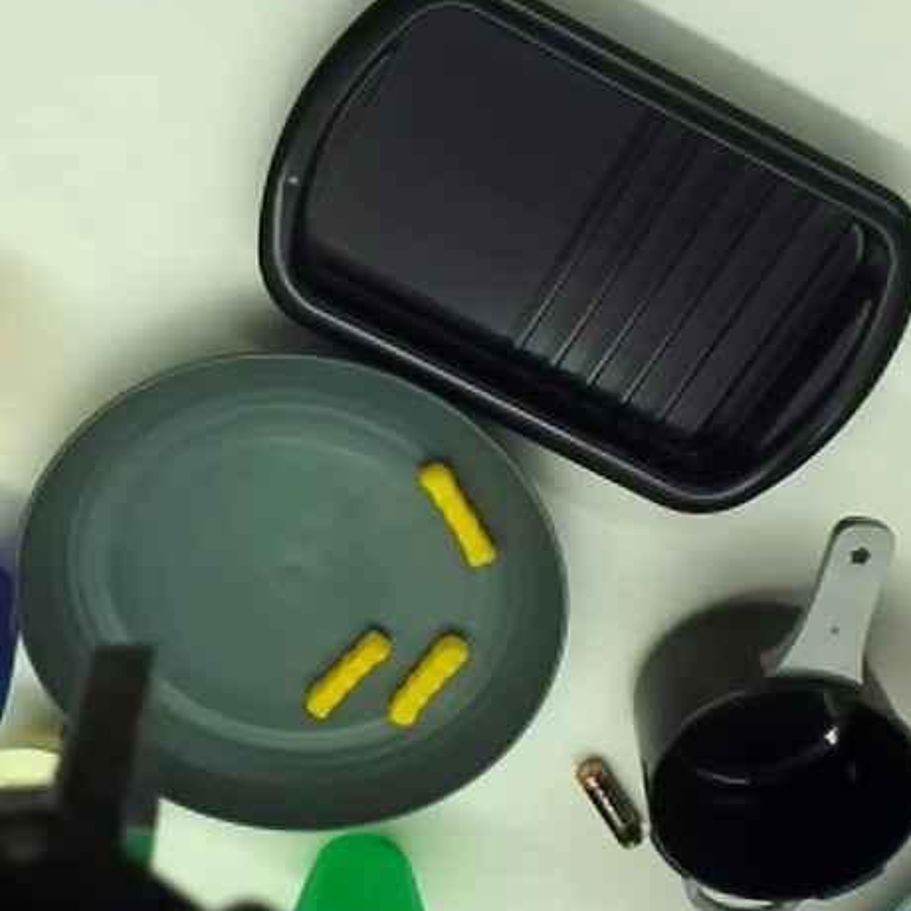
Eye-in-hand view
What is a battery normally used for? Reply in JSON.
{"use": "powering small electronic devices"}
Quick check: the plate @ (214, 543) wider than 530mm? (Y/N)
N.
Could a parallel gripper set to 63mm close around the tray @ (492, 165)? (Y/N)
N.
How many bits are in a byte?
Eight bits
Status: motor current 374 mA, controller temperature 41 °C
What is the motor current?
374 mA
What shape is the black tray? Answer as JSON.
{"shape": "rectangular with rounded corners"}
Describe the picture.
A green plate holding three yellow pieces sits on a pale surface beside a black tray, a dark pot-like container with a grey handle, and a small battery.
